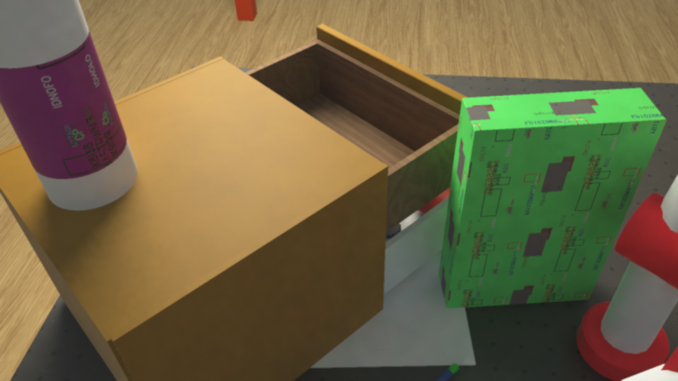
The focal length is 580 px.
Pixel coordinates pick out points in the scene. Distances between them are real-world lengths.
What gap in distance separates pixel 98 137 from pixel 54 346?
13.88 inches

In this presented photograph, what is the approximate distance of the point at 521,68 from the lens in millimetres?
2562

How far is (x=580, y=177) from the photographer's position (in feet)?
1.982

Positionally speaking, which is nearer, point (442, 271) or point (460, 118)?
point (460, 118)

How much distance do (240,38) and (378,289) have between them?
2.363 metres

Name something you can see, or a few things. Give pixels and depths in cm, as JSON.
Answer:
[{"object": "box", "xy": [542, 193], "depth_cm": 61.7}]

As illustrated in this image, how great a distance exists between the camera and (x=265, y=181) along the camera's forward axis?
1.888 feet

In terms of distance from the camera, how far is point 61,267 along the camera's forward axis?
0.501 metres

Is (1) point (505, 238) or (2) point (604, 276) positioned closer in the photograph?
(1) point (505, 238)

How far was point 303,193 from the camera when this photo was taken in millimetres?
561

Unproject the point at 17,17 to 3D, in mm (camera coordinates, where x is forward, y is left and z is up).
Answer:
(424, 236, 127)

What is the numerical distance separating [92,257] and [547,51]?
2547 mm

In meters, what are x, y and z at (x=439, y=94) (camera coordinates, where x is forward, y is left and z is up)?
(0.707, -0.122, 0.117)

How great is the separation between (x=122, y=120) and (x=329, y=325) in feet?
1.095

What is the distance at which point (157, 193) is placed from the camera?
1.864ft

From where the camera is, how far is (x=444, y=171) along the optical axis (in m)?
0.703

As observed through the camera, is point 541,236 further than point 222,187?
Yes

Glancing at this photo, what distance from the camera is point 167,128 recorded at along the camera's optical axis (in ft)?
2.119
